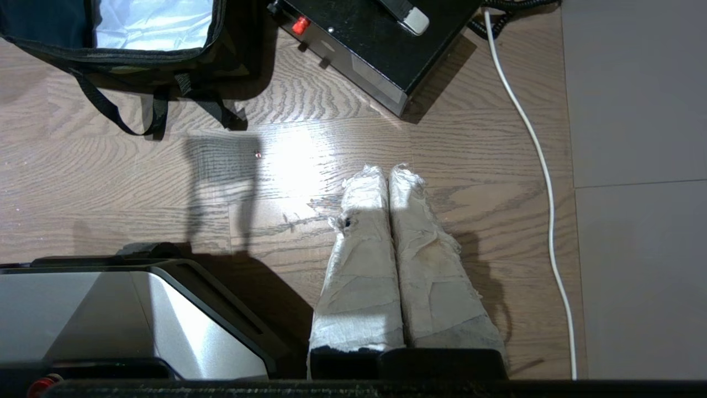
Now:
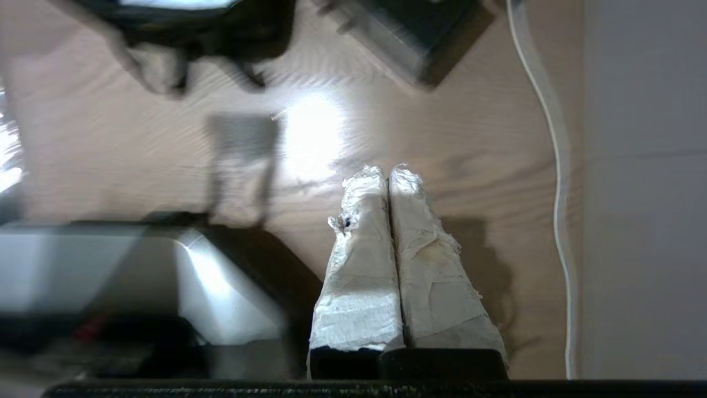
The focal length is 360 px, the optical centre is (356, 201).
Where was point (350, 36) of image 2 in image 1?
[333, 70]
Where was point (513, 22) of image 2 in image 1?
[495, 50]
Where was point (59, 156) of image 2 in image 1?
[31, 202]
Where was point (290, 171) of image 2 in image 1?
[275, 209]
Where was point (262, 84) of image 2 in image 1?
[244, 121]
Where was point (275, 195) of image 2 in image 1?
[261, 234]
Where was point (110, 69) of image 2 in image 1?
[85, 111]
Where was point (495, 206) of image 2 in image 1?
[488, 236]
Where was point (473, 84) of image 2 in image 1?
[458, 113]
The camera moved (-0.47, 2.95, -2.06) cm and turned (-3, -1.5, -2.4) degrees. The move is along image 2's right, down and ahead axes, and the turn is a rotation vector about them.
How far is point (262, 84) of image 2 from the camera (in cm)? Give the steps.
Match in image 1: (244, 121)
Lens distortion: small
With the camera's turn undone = (244, 121) rotated by (3, 1.5, 2.4) degrees = (257, 97)
Parallax in y = 97 − 84 = 13 px
Pixels from centre = 97 − 201 = -104 px
Depth = (focal length × move down − pixels from centre × move ahead) / parallax = (360 × 2.95 − (-104) × (-2.06)) / 13 = (1062 − 214.24) / 13 = 847.76 / 13 = 65.2 cm
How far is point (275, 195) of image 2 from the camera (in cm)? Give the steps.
Match in image 1: (261, 234)
Lens distortion: small
With the camera's turn undone = (261, 234) rotated by (3, 1.5, 2.4) degrees = (270, 211)
Parallax in y = 211 − 195 = 16 px
Pixels from centre = 211 − 201 = 10 px
Depth = (focal length × move down − pixels from centre × move ahead) / parallax = (360 × 2.95 − 10 × (-2.06)) / 16 = (1062 − (-20.6)) / 16 = 1082.6 / 16 = 67.7 cm
